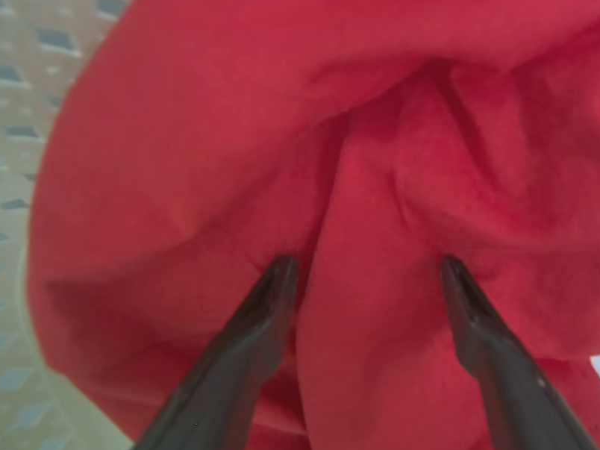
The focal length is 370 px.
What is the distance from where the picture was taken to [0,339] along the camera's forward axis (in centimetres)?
13.2

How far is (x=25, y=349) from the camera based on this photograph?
135 millimetres

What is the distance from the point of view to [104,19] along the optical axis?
96 millimetres

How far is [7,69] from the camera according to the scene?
0.095 meters

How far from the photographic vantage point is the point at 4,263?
5.20 inches

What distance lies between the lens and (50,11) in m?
0.088

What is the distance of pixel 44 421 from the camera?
5.27 inches

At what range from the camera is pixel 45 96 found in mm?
107

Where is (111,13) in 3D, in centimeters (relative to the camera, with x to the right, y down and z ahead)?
(-4.3, -4.9, 9.5)

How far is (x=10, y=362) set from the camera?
132 mm
